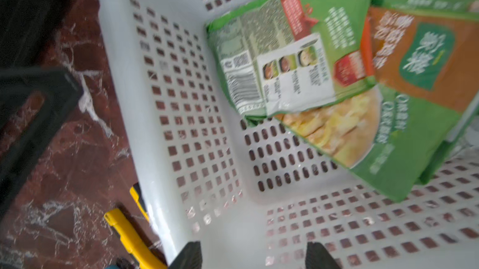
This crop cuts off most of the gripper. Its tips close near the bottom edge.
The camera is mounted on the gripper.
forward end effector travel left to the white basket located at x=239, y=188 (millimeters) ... 100
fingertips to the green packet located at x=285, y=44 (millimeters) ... 168
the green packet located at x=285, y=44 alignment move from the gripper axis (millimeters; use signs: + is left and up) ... -29, +71
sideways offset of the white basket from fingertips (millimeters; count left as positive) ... +14
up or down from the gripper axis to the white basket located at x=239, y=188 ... down
